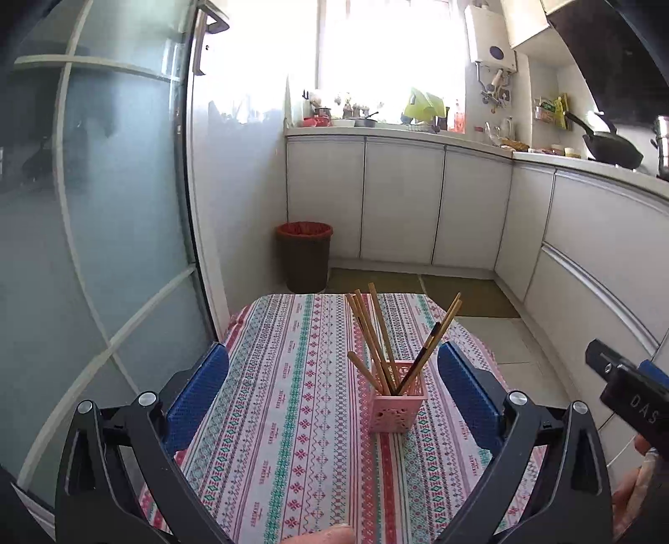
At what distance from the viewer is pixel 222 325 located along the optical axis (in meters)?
0.57

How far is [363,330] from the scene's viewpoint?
360mm

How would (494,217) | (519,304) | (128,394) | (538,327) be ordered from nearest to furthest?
1. (128,394)
2. (538,327)
3. (519,304)
4. (494,217)

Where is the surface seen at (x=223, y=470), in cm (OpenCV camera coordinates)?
(-16.0, 28.3, 26.3)

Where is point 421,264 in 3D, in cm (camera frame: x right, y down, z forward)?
(47.9, -4.8, 136.6)

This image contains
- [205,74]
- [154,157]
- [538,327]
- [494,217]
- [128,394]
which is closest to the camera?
[128,394]

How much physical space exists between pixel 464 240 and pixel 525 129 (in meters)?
0.94

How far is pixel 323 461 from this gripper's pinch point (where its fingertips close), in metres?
0.29

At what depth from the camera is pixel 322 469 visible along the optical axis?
0.29 metres

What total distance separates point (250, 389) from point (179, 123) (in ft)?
1.63

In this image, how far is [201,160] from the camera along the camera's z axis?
1.352ft

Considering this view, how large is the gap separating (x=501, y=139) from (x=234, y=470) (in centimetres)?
184.4

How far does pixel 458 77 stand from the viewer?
1.27 meters

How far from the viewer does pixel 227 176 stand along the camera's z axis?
678 mm

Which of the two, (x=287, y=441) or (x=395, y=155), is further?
(x=395, y=155)

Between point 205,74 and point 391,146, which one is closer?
point 205,74

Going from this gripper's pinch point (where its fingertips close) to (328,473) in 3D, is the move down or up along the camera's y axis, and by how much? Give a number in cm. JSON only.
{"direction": "down", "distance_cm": 24.4}

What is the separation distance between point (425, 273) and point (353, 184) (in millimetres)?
624

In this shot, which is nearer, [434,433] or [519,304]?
[434,433]

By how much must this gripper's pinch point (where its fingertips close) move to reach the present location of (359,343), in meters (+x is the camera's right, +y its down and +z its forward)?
(0.055, 0.116, 0.413)

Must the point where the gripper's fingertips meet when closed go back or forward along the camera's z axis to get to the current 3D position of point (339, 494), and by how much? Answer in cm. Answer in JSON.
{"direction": "forward", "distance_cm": 11.9}

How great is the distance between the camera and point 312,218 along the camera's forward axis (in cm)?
133.7

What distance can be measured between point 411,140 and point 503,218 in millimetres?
646

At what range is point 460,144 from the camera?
104.1 cm

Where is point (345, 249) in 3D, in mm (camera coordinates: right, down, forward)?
(57, -131, 1389)

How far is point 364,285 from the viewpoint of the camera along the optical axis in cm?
130.3

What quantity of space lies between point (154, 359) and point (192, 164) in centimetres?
34.7
